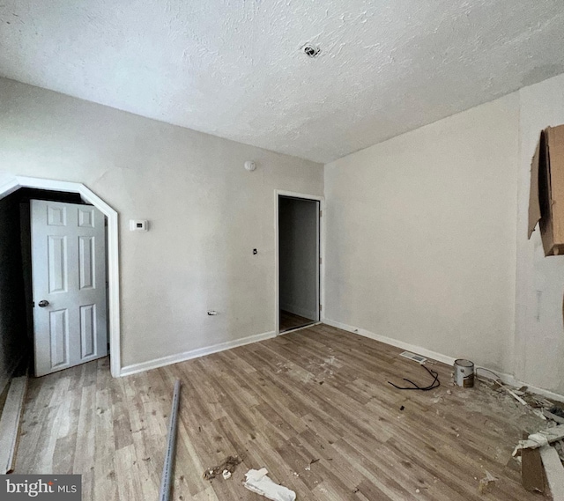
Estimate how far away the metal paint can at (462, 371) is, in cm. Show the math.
Edge pixels: (463, 359), (463, 387)
Physical size: about 27.7 cm
Size in pixels = 387 - 359 = 28 px
Focal length: about 240 px
Distance = focal length * physical size / size in pixels = 240 * 27.7 / 28 = 237.4 cm
